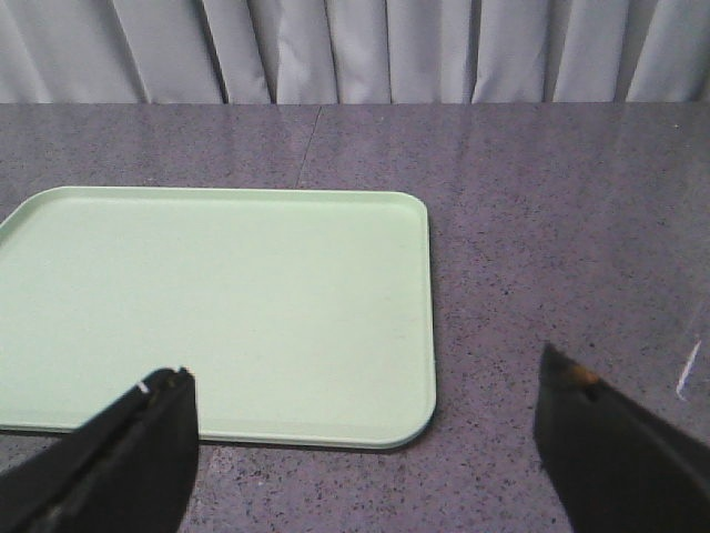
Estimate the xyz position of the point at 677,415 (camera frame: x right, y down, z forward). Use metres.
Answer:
(0.192, 0.096, 0.325)

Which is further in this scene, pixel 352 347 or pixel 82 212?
pixel 82 212

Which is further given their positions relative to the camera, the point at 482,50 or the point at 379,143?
the point at 482,50

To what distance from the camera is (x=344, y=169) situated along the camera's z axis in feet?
1.89

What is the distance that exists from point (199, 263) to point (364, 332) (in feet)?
0.51

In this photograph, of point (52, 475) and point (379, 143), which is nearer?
point (52, 475)

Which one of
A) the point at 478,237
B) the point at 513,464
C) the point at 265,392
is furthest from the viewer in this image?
the point at 478,237

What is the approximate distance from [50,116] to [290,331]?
20.79 inches

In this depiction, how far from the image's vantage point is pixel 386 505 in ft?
0.94

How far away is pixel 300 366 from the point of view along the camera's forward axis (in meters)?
0.36

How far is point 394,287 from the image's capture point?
1.378 feet

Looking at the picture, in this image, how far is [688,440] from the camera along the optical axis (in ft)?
0.27

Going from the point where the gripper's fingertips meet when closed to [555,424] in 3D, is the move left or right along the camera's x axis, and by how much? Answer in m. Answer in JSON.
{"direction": "right", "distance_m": 0.036}

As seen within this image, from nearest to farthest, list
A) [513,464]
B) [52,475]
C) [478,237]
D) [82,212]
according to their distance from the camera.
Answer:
[52,475] < [513,464] < [478,237] < [82,212]

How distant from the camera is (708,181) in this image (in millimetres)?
530

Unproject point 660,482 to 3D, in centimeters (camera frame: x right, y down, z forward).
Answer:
(4.0, 3.0, 7.2)

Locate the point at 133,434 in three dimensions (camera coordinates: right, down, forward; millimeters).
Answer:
(-35, 29, 89)

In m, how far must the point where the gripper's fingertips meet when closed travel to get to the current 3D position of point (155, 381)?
0.04

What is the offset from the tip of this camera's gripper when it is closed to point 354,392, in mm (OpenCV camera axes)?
(-1, 55, 226)

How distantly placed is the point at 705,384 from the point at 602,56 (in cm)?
44.8

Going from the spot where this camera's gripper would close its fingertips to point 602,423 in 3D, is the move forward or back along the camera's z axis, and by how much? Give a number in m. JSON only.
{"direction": "back", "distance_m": 0.029}

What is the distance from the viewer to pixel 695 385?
1.120 feet

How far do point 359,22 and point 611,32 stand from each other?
29.1 centimetres

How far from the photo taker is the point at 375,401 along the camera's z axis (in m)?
0.34

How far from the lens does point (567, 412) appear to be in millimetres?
99

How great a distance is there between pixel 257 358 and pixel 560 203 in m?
0.32

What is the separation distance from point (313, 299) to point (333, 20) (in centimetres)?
40.7
